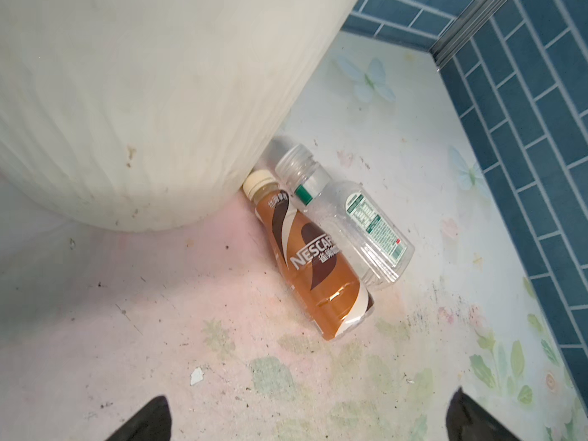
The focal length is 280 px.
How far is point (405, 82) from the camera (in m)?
0.504
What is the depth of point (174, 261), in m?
0.250
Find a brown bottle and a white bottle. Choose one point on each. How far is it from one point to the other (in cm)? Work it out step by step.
Brown bottle: at (333, 296), depth ≈ 24.1 cm
White bottle: at (333, 201), depth ≈ 27.5 cm
Offset across the image ≈ 8.0 cm
Depth offset = 27.5 − 24.1 = 3.4 cm
Straight-line distance = √(offset across the image² + depth offset²) = √(8.0² + 3.4²) = 8.7 cm
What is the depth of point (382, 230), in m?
0.287
